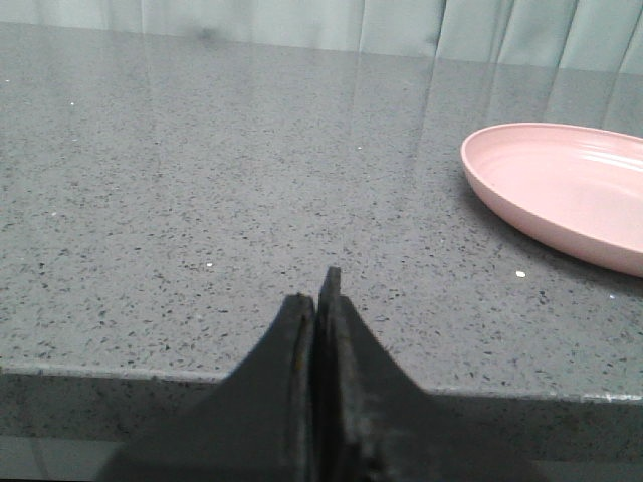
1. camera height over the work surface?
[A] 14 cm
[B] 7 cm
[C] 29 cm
A
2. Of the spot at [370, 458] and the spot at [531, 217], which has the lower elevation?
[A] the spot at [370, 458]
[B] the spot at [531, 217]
B
